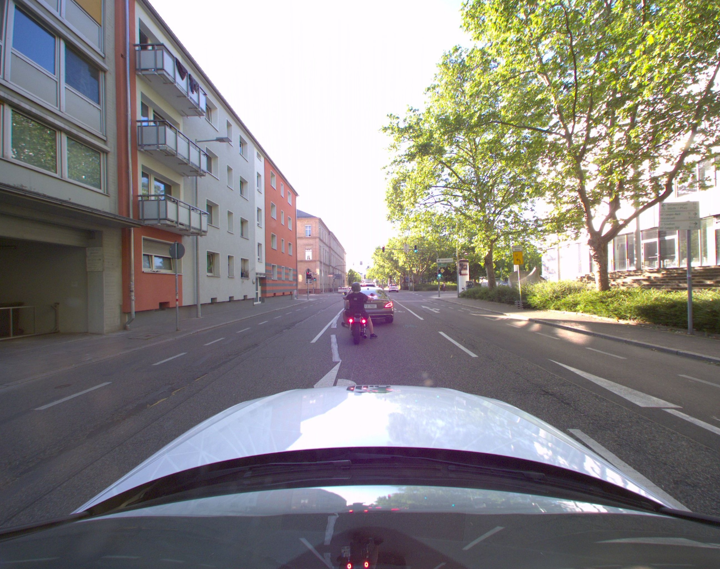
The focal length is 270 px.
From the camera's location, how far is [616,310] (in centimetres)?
962

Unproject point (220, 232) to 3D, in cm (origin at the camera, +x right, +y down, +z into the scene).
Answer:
(-834, -289, 1557)

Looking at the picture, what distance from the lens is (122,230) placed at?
9.49 metres

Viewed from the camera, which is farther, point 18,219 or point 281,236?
point 281,236

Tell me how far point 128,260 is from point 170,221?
195cm

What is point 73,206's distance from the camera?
708 centimetres

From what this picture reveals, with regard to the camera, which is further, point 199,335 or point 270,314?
point 270,314

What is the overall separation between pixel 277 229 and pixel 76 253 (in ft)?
54.8

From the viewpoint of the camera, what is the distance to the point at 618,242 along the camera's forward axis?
2504 cm

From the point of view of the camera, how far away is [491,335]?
7940mm

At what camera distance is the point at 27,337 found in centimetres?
824

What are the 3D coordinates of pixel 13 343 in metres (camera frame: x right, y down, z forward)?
(-9.48, 1.62, 7.26)

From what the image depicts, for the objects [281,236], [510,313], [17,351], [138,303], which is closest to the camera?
[17,351]

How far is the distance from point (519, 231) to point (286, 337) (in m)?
19.3

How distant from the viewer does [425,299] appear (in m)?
26.4

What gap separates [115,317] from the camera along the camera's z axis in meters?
9.22

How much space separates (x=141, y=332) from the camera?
9318 mm

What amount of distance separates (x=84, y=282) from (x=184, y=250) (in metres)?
3.19

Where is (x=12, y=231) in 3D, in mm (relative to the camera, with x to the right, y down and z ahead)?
(-9196, -1319, 7031)

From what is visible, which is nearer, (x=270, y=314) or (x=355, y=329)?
(x=355, y=329)

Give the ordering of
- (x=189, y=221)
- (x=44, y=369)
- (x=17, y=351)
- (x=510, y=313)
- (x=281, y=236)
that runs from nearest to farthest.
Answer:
(x=44, y=369)
(x=17, y=351)
(x=189, y=221)
(x=510, y=313)
(x=281, y=236)

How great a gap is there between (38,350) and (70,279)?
3350 millimetres

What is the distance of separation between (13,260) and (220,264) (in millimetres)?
7362
